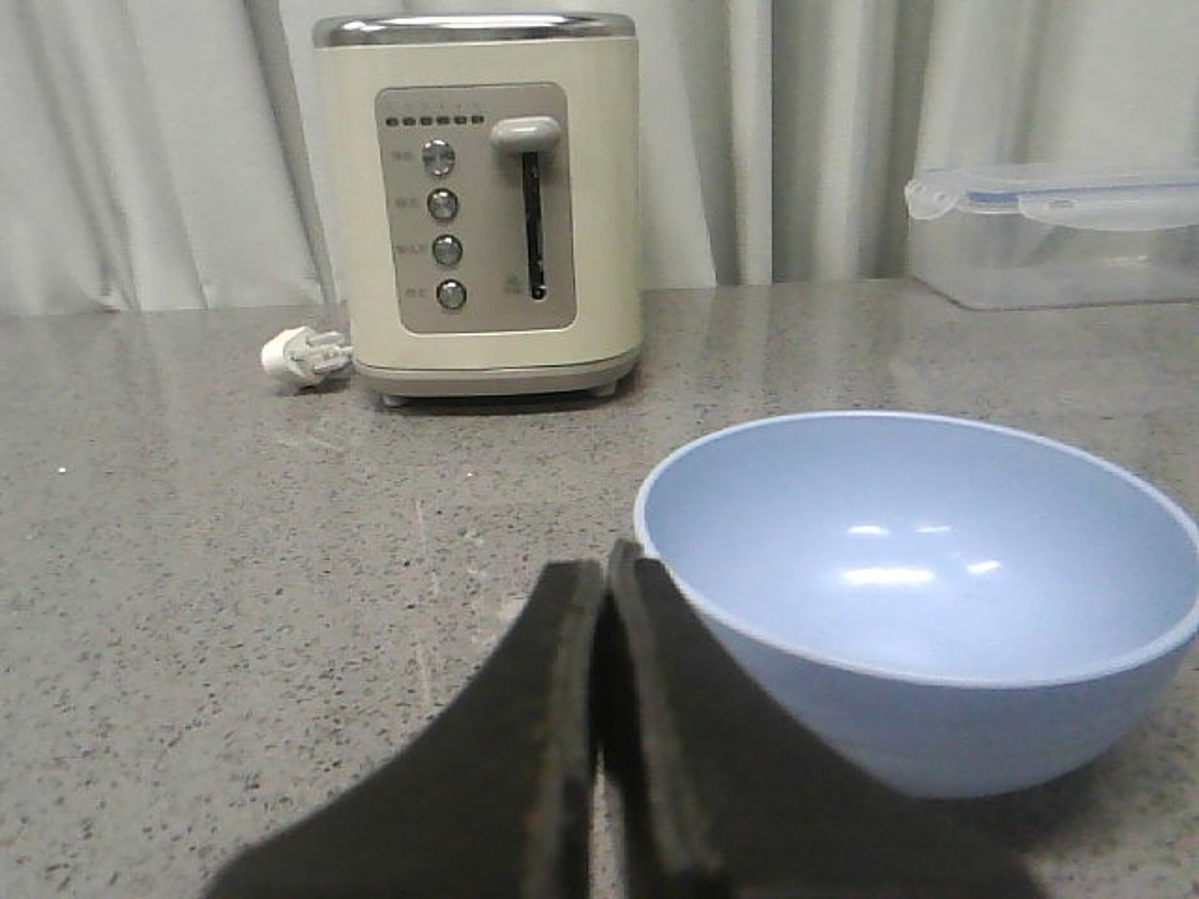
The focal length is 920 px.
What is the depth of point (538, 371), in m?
0.443
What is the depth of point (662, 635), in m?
0.094
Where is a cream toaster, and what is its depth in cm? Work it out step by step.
Position in the image: (480, 132)
Endpoints: (337, 211), (637, 202)
Size in pixels = sqrt((637 - 337)**2 + (211 - 202)**2) = 300 px
Actual size ~ 13.9 cm
Depth = focal length * actual size / size in pixels = 920 * 13.9 / 300 = 42.6 cm
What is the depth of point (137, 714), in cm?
25.6
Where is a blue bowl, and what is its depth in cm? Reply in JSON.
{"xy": [963, 598], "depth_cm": 27.7}
